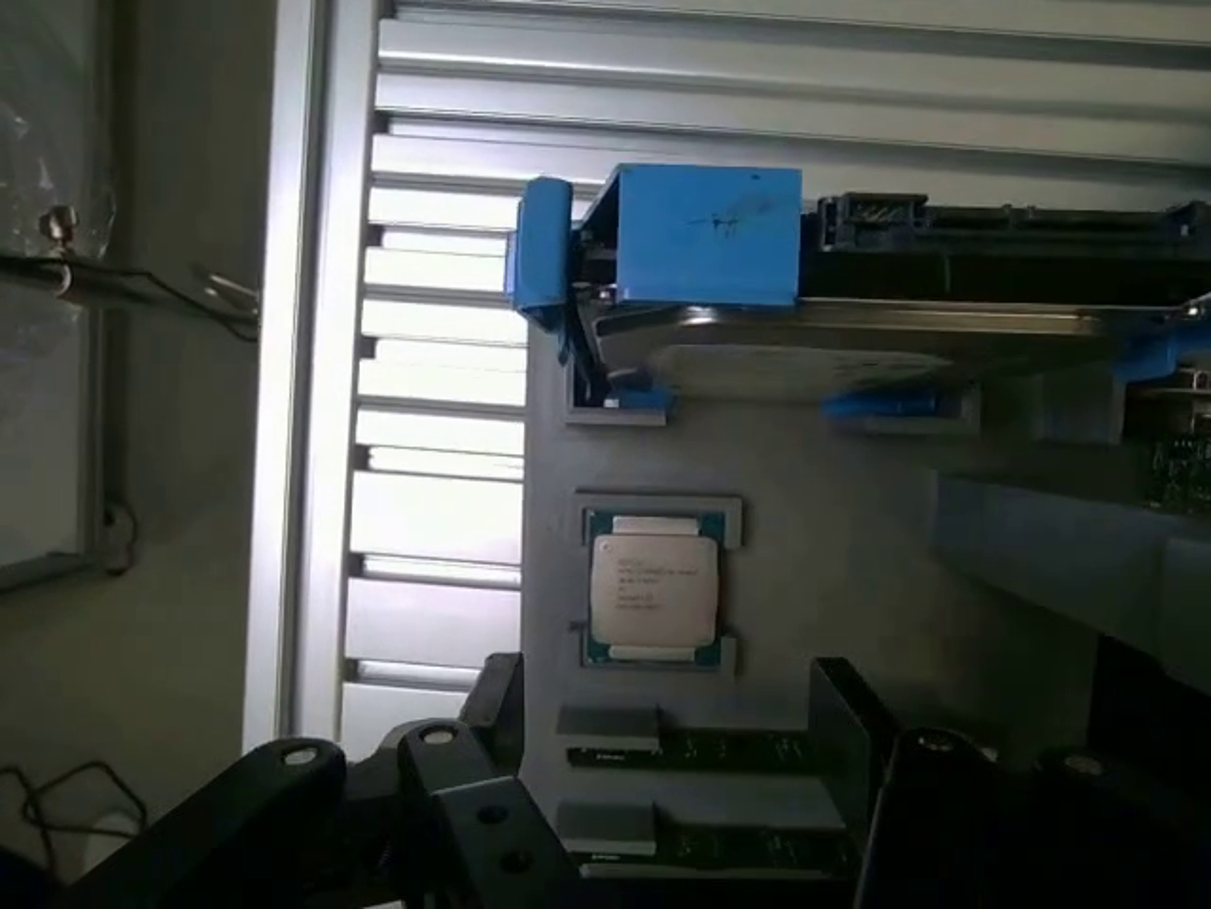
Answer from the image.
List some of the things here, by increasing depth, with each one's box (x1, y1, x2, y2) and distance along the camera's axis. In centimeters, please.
- hard drive: [587, 297, 1200, 401]; 13.8 cm
- green RAM module: [568, 729, 817, 775]; 25.0 cm
- green RAM module: [571, 820, 861, 879]; 25.8 cm

